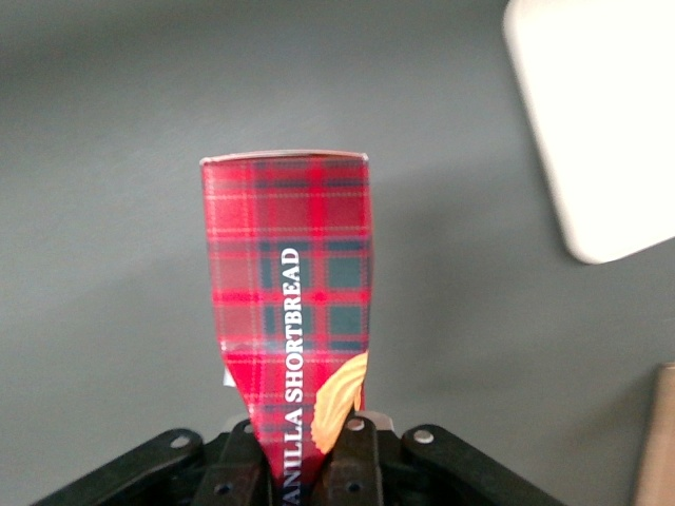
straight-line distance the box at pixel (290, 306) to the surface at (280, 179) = 1.2 inches
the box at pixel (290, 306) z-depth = 3.9 inches
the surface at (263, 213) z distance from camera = 3.8 inches
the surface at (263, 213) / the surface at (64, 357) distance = 16.0 inches
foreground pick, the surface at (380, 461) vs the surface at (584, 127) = the surface at (380, 461)
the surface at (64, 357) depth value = 15.6 inches
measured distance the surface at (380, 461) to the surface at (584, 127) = 15.2 inches
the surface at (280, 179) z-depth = 3.7 inches
